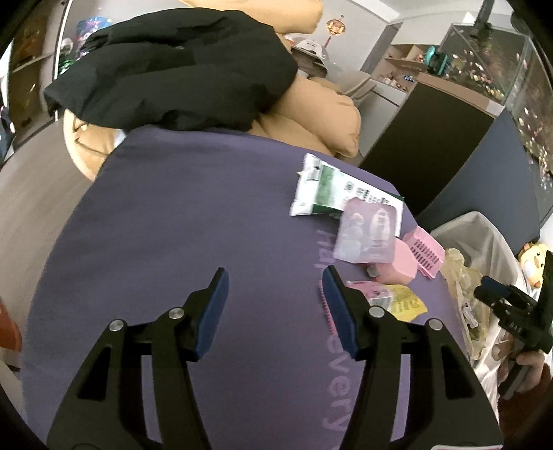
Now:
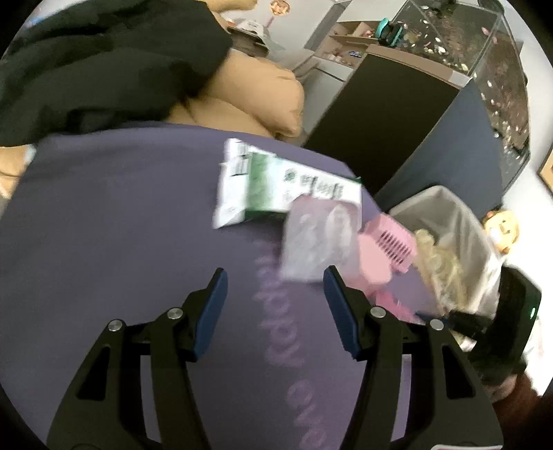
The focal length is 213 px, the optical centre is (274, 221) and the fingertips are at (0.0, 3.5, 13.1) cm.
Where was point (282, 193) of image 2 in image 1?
[342, 198]
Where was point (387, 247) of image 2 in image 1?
[419, 254]
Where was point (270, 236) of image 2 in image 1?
[330, 228]
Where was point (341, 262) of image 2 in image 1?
[380, 251]
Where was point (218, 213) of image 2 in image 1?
[294, 205]
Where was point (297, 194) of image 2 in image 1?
[351, 197]
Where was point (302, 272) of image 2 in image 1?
[350, 255]
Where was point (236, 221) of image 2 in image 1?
[306, 213]
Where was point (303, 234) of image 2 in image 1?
[353, 227]
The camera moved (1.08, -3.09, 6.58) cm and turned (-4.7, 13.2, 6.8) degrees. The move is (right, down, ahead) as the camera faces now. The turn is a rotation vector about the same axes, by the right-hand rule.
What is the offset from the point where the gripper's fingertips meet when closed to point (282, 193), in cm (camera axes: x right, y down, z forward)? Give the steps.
Match in image 1: (342, 198)
Lens distortion: too large to triangulate
Depth by eye ~ 19.1 cm
Right of the camera = (x - centre x) * depth / focal length = (282 - 274) * 19.1 / 213 = 0.7 cm
Down from the camera = (y - centre y) * depth / focal length = (193 - 221) * 19.1 / 213 = -2.5 cm
Offset = (right, down, depth) - fingertips = (0.7, -2.5, 19.1) - (0.0, 3.5, 13.1) = (0.7, -6.0, 6.0) cm
If I closed now, would that point be between the fingertips? no
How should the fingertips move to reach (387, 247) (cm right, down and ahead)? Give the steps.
Match in image 1: (419, 254)
Lens distortion: too large to triangulate
Depth by eye ~ 24.5 cm
Right of the camera ~ 14.6 cm
Down from the camera ~ 3.3 cm
Offset = (right, down, depth) - fingertips = (14.6, 3.3, 24.5) - (0.0, 3.5, 13.1) = (14.6, -0.2, 11.4) cm
If I closed now, would that point be between the fingertips? no
